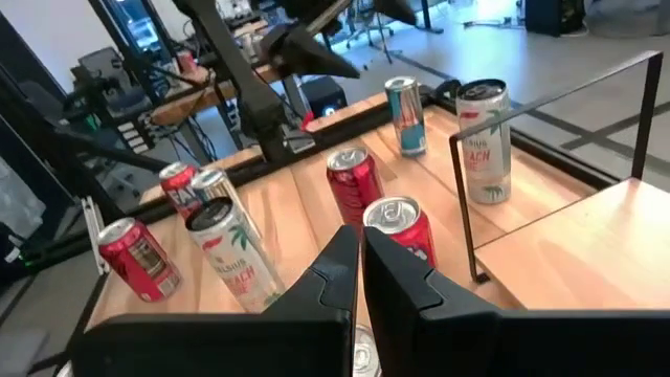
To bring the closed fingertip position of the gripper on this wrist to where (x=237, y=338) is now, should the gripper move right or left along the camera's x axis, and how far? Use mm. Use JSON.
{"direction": "left", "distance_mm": 20}

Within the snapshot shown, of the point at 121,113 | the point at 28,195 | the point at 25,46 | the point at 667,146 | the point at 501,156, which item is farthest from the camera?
the point at 25,46

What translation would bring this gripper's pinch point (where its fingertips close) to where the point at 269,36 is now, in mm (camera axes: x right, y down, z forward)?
(-75, -167, 227)

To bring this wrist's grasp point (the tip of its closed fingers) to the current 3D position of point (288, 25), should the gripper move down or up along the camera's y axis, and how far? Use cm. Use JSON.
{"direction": "up", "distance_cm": 17.9}

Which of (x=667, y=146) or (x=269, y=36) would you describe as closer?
(x=269, y=36)

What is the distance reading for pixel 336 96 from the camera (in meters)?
2.22

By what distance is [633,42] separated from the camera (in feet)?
7.91

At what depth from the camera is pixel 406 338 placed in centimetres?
6.3

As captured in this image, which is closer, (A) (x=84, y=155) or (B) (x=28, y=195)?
(A) (x=84, y=155)

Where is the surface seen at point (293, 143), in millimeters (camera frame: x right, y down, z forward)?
(-91, -95, 768)

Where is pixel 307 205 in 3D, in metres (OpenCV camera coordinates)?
(-0.047, 0.034, 0.594)

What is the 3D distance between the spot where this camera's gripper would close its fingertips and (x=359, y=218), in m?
0.34

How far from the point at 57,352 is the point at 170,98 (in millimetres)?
1794

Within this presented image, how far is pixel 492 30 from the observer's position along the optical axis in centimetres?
360.4

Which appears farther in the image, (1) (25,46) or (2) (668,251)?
(1) (25,46)

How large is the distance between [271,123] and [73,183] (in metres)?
0.39

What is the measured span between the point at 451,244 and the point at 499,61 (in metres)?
3.01

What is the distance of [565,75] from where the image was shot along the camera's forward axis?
7.733 feet

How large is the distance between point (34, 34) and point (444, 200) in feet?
14.40

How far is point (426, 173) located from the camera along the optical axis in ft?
1.84

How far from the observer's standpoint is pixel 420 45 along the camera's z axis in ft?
13.01

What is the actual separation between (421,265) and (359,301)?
1.114ft

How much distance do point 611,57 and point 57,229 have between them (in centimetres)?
476.0

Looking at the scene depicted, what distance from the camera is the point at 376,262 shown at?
8.3cm

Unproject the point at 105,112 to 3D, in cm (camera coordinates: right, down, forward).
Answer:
(-132.1, -42.4, 194.4)

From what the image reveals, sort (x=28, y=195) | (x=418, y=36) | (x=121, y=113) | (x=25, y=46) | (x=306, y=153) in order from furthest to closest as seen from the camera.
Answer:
(x=418, y=36), (x=25, y=46), (x=28, y=195), (x=121, y=113), (x=306, y=153)

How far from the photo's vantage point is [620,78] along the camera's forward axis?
2.13 meters
